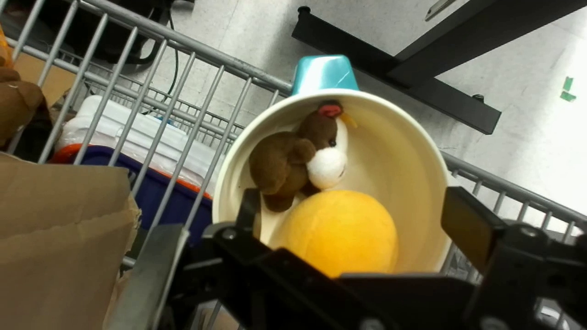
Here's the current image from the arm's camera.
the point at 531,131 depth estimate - 102.7cm
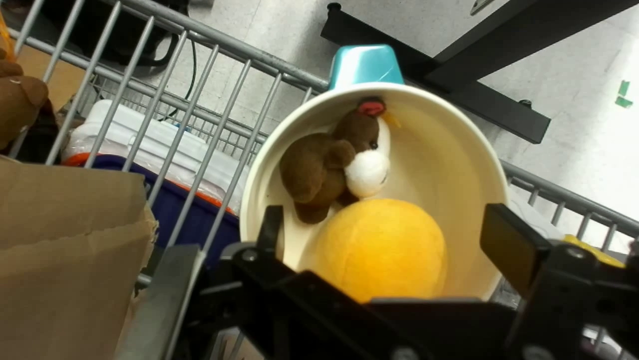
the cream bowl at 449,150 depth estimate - 18.3cm
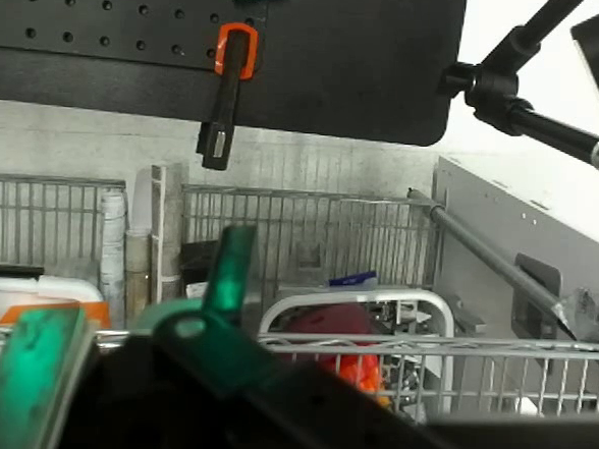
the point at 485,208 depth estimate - 110.3cm
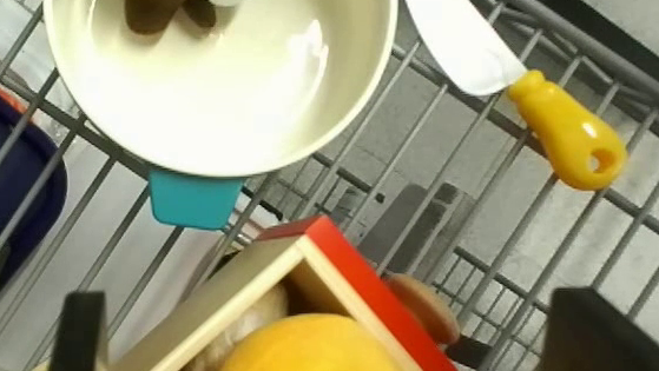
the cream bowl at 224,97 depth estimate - 35.5cm
